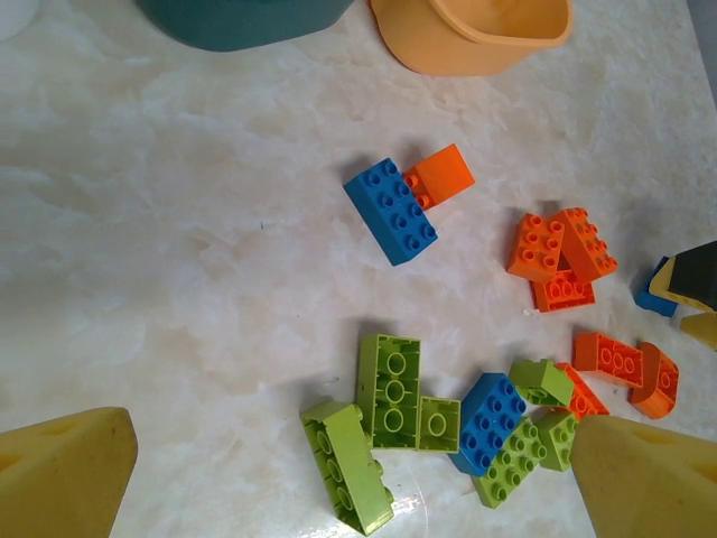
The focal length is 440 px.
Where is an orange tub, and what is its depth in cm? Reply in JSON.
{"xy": [434, 36], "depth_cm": 29.7}
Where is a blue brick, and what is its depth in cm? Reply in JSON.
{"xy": [392, 213], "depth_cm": 28.4}
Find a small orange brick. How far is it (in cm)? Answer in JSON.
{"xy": [539, 238], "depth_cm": 34.5}
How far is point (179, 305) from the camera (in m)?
0.228
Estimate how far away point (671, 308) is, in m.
0.433
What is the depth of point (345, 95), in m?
0.307
